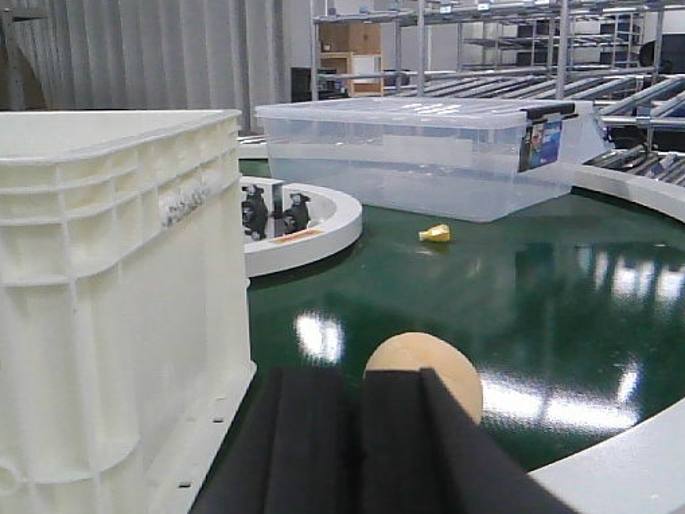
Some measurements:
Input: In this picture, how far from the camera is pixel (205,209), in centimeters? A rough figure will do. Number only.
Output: 45
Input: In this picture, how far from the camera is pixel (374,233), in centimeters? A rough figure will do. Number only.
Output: 96
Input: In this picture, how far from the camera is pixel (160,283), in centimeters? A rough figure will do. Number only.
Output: 38
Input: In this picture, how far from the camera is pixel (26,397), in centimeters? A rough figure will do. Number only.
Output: 29
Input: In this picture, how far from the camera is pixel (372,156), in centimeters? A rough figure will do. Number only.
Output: 116
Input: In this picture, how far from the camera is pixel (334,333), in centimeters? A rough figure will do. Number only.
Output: 63
